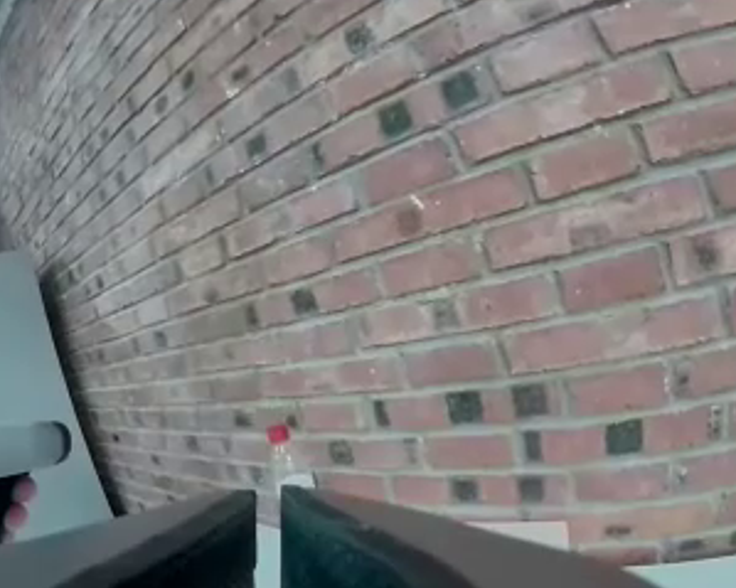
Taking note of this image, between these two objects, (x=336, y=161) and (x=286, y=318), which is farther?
(x=286, y=318)

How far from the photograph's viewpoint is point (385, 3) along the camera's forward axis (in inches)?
15.80

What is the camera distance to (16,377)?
2.117 feet

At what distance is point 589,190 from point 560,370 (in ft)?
0.619

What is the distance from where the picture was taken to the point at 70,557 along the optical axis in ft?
0.159

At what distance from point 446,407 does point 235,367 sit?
34.6cm

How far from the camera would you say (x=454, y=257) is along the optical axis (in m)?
0.432

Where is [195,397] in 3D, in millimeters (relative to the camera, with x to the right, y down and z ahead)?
(-326, 203, 646)

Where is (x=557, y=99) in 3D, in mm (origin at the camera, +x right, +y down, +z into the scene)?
(203, -197, 362)

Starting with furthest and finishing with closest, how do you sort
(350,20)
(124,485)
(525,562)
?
(124,485)
(350,20)
(525,562)

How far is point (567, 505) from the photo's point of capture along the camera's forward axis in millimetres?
417

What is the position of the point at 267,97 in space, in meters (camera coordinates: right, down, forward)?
(-0.131, -0.283, 0.483)

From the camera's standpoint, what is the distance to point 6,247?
99.5 centimetres

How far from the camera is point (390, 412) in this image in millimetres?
493

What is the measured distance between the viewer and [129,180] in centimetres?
62.6

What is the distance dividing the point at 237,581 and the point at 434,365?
39.2 cm

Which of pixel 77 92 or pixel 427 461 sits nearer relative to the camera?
pixel 427 461

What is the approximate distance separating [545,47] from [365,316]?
0.369 m

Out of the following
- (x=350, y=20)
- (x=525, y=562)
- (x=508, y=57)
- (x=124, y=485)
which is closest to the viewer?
(x=525, y=562)

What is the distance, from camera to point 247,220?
53.2 centimetres

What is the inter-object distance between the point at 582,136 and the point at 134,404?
3.164ft

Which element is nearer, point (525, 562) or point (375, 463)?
point (525, 562)

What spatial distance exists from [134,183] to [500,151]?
0.640 metres
